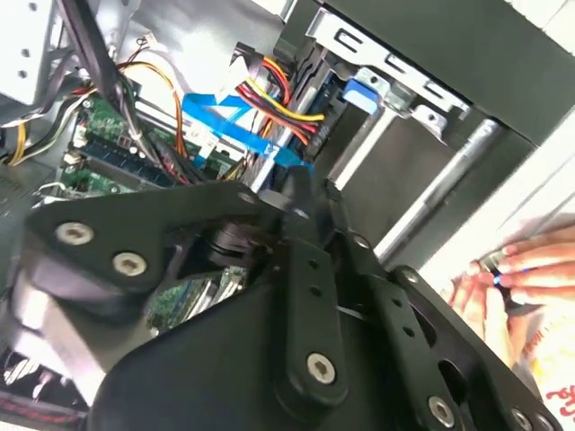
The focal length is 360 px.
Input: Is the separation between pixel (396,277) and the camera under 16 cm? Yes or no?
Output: Yes
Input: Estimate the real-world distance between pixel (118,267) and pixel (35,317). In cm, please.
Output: Straight line: 2.1 cm.
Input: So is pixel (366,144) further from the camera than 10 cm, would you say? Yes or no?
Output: Yes
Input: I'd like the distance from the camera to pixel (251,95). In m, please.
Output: The depth is 0.181 m.
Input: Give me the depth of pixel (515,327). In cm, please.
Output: The depth is 43.1 cm.
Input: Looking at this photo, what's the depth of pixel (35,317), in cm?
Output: Around 6.9 cm.
